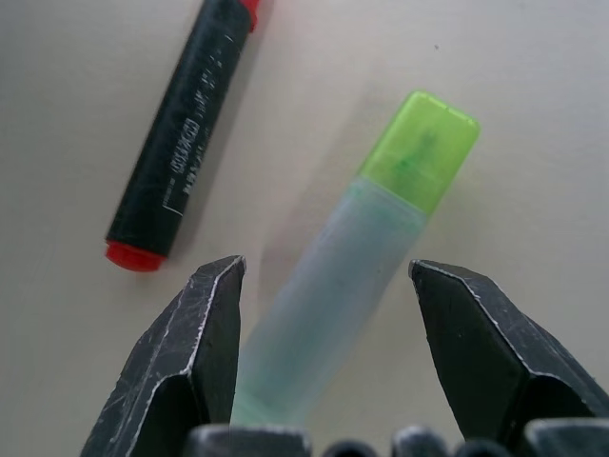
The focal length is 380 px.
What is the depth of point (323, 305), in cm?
10.7
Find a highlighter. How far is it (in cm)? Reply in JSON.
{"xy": [357, 257], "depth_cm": 10.9}
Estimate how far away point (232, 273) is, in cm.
9.6
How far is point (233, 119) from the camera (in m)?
0.131
